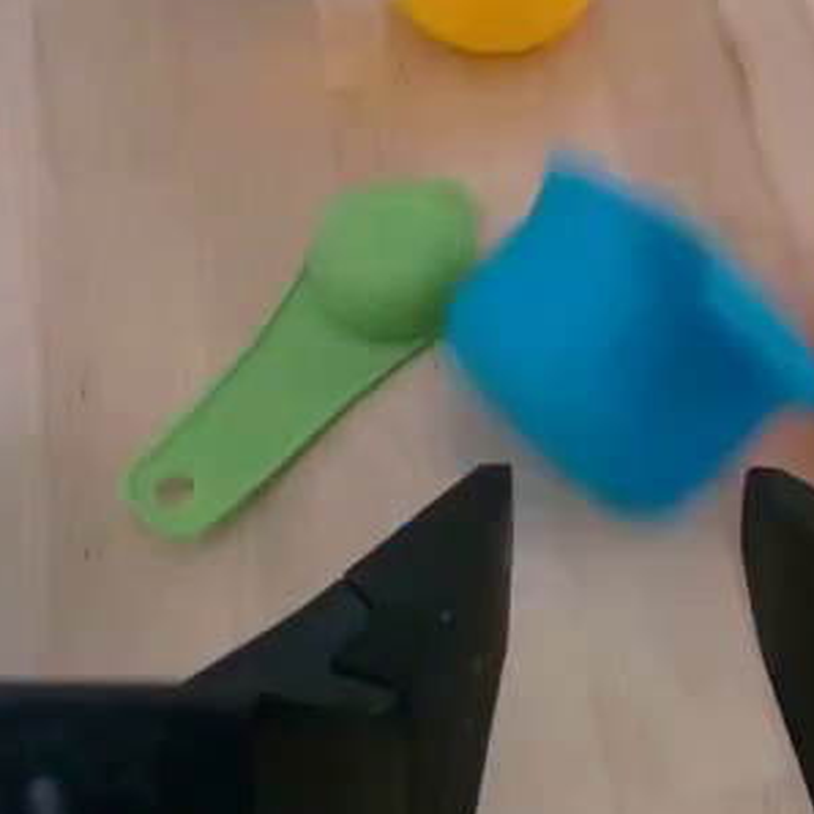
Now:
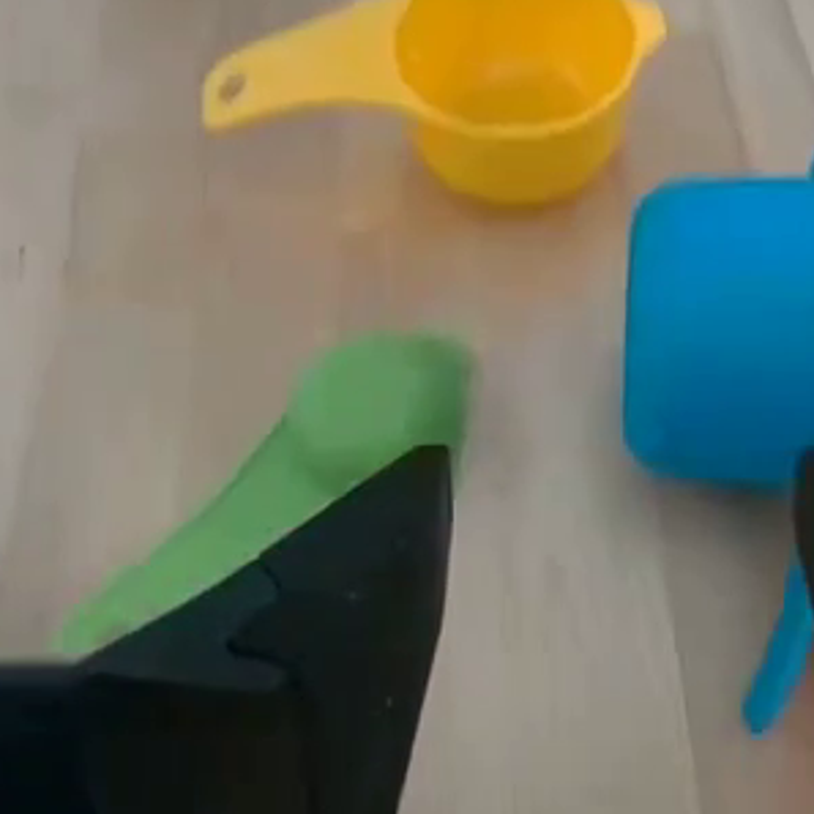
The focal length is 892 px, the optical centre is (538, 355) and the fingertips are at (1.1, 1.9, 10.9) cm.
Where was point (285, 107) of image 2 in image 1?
out of view
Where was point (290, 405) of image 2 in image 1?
[308, 258]
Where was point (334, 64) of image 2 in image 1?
out of view
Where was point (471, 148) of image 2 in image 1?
out of view
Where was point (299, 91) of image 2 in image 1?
out of view
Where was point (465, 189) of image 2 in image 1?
[449, 35]
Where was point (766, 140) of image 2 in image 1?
out of view
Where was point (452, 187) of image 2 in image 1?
[436, 31]
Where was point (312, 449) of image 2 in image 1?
[337, 298]
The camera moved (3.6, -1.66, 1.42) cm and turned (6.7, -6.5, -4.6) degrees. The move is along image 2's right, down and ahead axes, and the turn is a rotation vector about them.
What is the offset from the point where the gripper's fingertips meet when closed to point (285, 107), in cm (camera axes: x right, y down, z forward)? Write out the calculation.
Match in image 1: out of view, so can't triangulate
Depth: about 27.2 cm
Right of the camera = (x - centre x) * depth / focal length = (285 - 538) * 27.2 / 892 = -7.7 cm
Down from the camera = (y - centre y) * depth / focal length = (107 - 355) * 27.2 / 892 = -7.6 cm
Offset = (right, down, depth) - fingertips = (-7.7, -7.6, 27.2) - (1.1, 1.9, 10.9) = (-8.8, -9.5, 16.3) cm
If I closed now, would that point be between the fingertips? no
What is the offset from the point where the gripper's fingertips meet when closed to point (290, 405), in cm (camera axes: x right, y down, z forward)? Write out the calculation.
Match in image 1: (308, 258)
Lens distortion: small
With the camera's turn undone = (308, 258) rotated by (-6.7, 6.5, 4.6) degrees = (419, 350)
Shift in x = 419 - 290 = 129 px
Pixels from centre = 419 - 538 = -119 px
Depth = (focal length * move right - pixels from centre * move ahead) / shift = (892 * 3.6 - (-119) * 1.42) / 129 = (3211.2 - (-168.98)) / 129 = 3380.18 / 129 = 26.2 cm
Right of the camera = (x - centre x) * depth / focal length = (290 - 538) * 26.2 / 892 = -7.3 cm
Down from the camera = (y - centre y) * depth / focal length = (405 - 355) * 26.2 / 892 = 1.5 cm
Offset = (right, down, depth) - fingertips = (-7.3, 1.5, 26.2) - (1.1, 1.9, 10.9) = (-8.4, -0.4, 15.3) cm
If I closed now, would that point be between the fingertips? no
